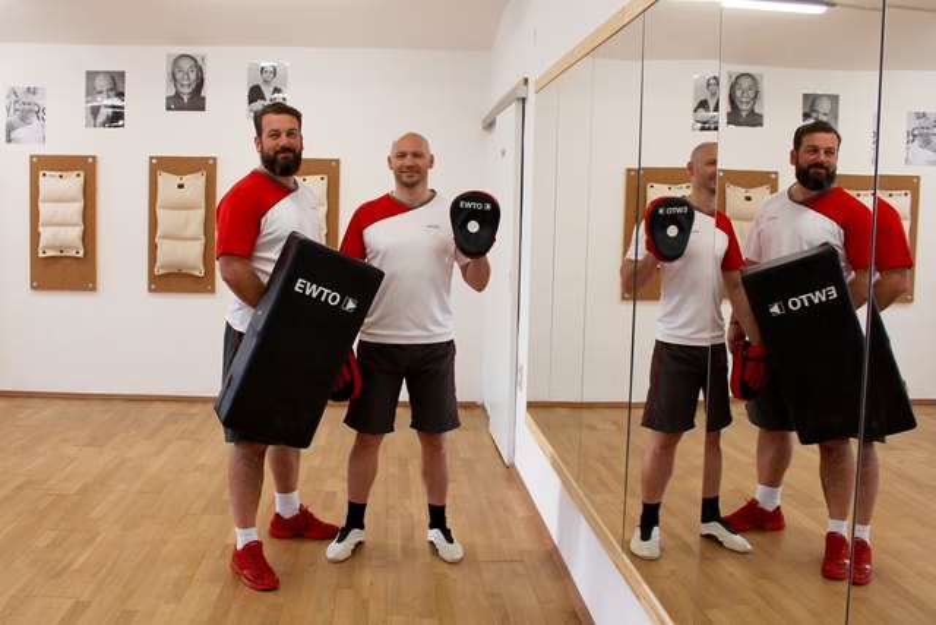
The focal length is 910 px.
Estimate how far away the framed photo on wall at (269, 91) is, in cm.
614.1
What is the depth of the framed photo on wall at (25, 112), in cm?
615.2
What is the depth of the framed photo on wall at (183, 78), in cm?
613.7
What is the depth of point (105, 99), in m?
6.133
